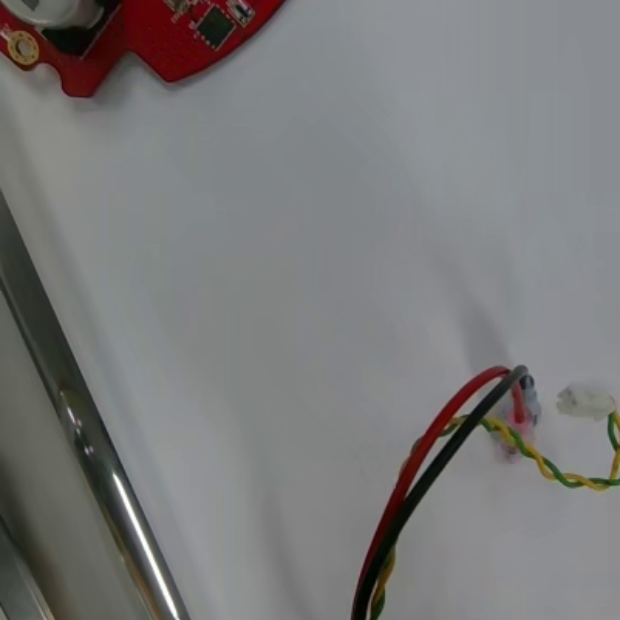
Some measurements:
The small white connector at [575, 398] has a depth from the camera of 6 in.
